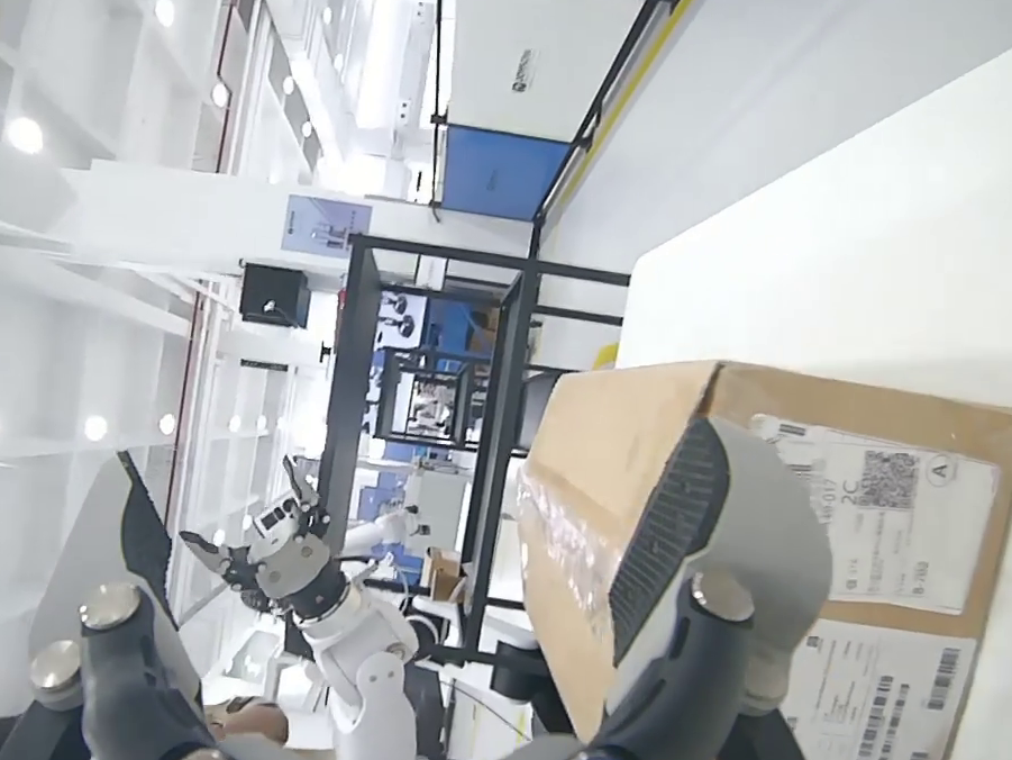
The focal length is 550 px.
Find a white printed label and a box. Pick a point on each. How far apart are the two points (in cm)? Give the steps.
White printed label: pixel (903, 512), depth ≈ 25.2 cm
Box: pixel (932, 471), depth ≈ 25.2 cm
Gap across the image ≈ 2.4 cm
Depth gap = 25.2 - 25.2 = 0.0 cm
Distance = sqrt(gap across the image^2 + depth gap^2) = sqrt(2.4^2 + 0.0^2) = 2.4 cm
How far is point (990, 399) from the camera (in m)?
0.268
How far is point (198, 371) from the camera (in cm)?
566.3
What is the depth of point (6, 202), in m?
3.287
